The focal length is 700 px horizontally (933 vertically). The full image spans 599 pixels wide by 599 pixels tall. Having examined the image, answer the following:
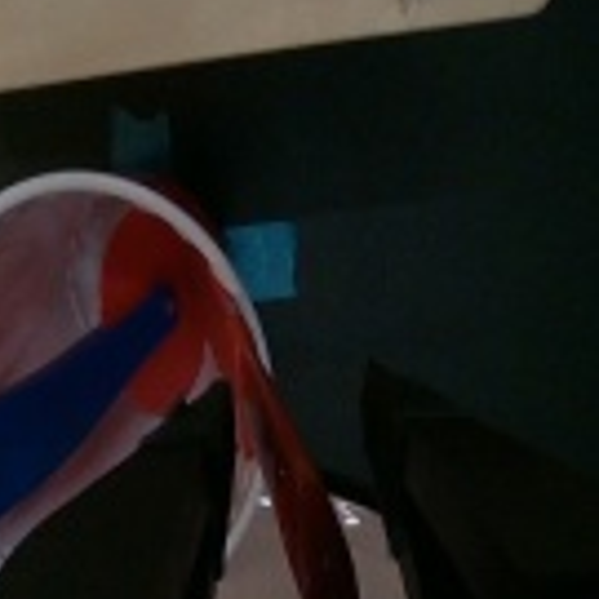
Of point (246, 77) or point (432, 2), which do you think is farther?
point (246, 77)

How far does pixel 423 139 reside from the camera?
0.936 ft

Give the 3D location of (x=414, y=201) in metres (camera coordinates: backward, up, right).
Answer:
(-0.291, 0.030, 0.047)

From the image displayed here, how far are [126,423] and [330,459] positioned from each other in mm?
98

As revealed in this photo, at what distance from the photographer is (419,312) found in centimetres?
30.1

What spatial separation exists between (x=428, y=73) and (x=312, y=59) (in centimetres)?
4.6

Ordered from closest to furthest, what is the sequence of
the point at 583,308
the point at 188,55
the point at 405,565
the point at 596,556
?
1. the point at 596,556
2. the point at 405,565
3. the point at 188,55
4. the point at 583,308

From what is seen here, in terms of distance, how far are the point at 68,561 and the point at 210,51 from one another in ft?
0.36

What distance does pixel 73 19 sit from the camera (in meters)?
0.16

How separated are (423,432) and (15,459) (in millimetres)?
136

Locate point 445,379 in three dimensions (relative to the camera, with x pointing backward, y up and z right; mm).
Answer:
(-309, -27, 64)

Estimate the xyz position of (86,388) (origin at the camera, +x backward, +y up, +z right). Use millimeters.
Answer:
(-225, -22, -70)

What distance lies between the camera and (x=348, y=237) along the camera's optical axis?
293mm

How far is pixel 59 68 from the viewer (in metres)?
0.16

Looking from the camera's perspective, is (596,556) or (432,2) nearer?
(596,556)

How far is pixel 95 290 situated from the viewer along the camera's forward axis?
27.4 centimetres

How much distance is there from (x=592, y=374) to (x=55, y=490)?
22.9cm

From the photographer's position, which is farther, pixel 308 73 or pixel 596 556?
pixel 308 73

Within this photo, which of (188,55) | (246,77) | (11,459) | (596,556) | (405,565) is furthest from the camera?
(246,77)

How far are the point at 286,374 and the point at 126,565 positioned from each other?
0.742 ft

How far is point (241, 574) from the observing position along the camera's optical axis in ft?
1.05

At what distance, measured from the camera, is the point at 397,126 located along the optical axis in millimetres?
283

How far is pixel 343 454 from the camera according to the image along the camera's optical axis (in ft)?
1.03
